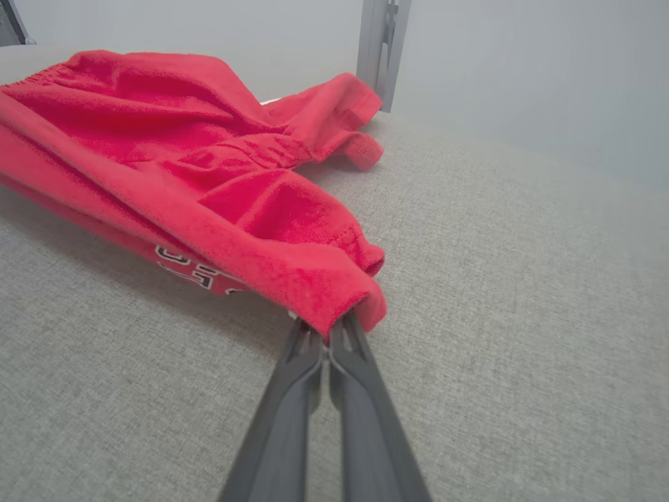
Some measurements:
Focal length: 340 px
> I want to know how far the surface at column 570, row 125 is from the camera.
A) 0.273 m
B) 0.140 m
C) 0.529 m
C
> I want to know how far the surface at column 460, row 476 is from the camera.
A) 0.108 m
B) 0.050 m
A
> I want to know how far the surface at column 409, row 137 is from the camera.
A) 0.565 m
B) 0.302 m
B
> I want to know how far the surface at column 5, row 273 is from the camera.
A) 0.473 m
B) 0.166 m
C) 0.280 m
B
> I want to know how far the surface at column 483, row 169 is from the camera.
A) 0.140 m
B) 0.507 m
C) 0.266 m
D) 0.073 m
C
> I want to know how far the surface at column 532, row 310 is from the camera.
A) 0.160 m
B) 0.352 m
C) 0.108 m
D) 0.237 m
A
